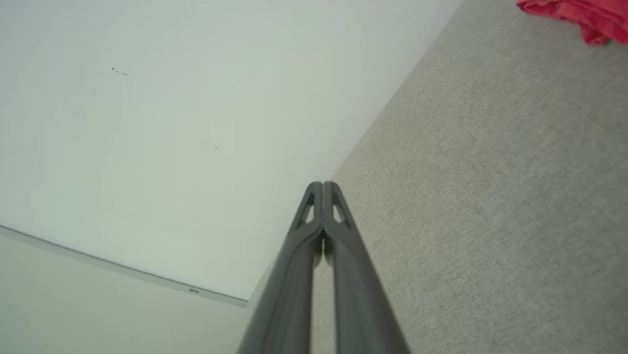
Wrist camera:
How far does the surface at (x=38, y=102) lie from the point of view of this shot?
Roughly 0.614 meters from the viewpoint.
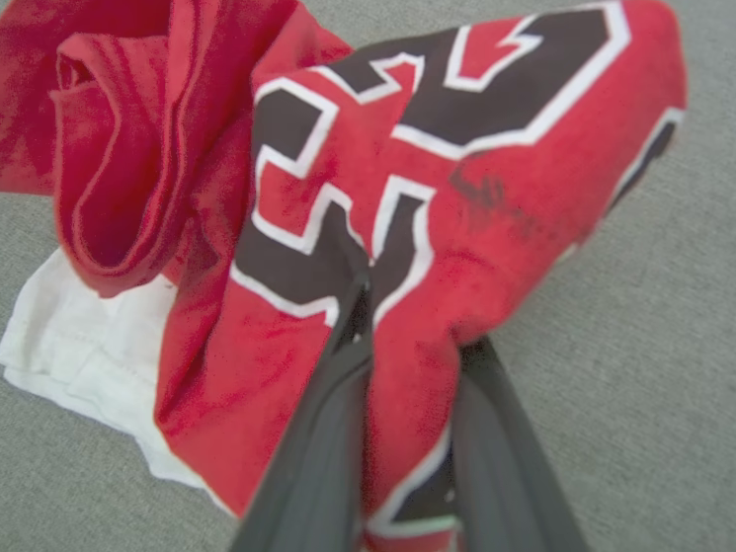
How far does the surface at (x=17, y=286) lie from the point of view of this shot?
Roughly 0.209 meters from the viewpoint.
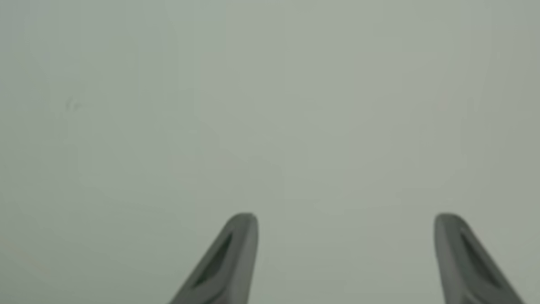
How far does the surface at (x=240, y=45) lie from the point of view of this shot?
Roughly 0.595 meters from the viewpoint.
